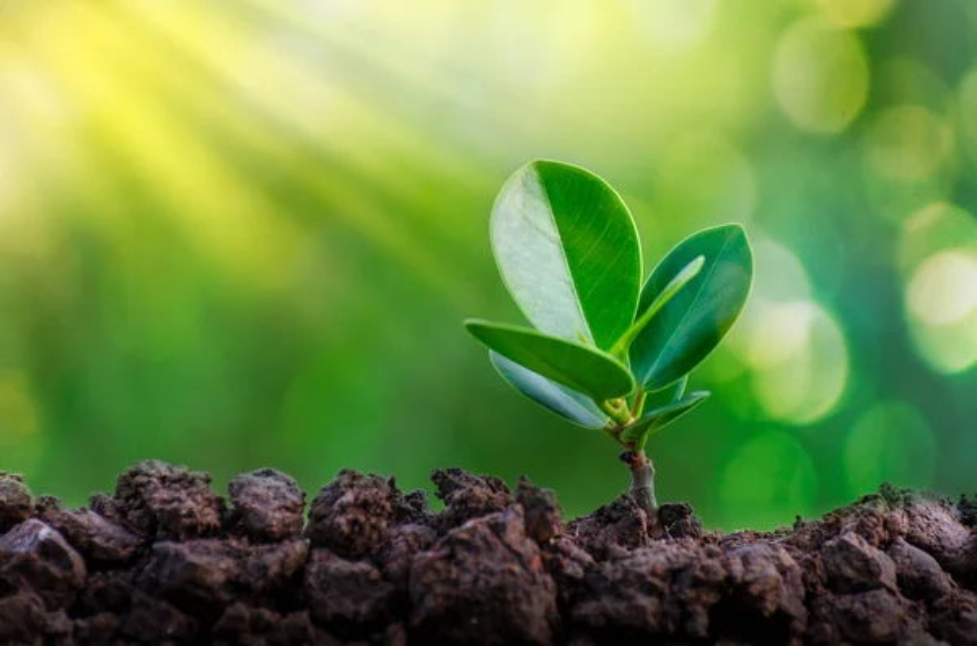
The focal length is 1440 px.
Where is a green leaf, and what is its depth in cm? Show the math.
Pixel: (567, 253)
Opposite edges: (526, 165), (611, 345)
Apparent size = √((611 - 526)² + (345 - 165)²) = 199 px
Actual size ≈ 5.5 cm
Depth = focal length · actual size / apparent size = 1440 · 5.5 / 199 = 39.8 cm
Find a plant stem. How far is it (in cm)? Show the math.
Pixel: (644, 487)
Opposite edges: (637, 454), (652, 531)
Apparent size = √((652 - 637)² + (531 - 454)²) = 78 px
Actual size ≈ 2.2 cm
Depth = focal length · actual size / apparent size = 1440 · 2.2 / 78 = 40.6 cm
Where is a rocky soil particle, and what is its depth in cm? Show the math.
Pixel: (266, 506)
Opposite edges: (228, 490), (303, 523)
Apparent size = √((303 - 228)² + (523 - 490)²) = 82 px
Actual size ≈ 2.1 cm
Depth = focal length · actual size / apparent size = 1440 · 2.1 / 82 = 36.9 cm
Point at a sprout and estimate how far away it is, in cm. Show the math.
Pixel: (608, 309)
Opposite edges: (526, 166), (657, 515)
Apparent size = √((657 - 526)² + (515 - 166)²) = 373 px
Actual size ≈ 10.2 cm
Depth = focal length · actual size / apparent size = 1440 · 10.2 / 373 = 39.4 cm
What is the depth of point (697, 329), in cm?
38.7
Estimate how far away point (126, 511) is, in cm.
38.4
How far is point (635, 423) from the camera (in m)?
0.39
